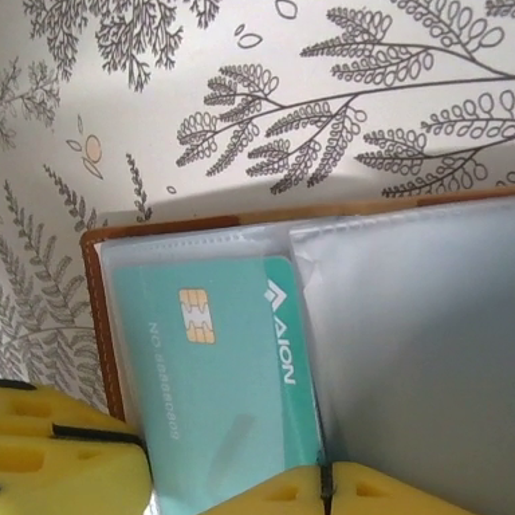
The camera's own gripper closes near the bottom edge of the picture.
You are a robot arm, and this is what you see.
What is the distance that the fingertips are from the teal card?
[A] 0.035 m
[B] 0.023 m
A
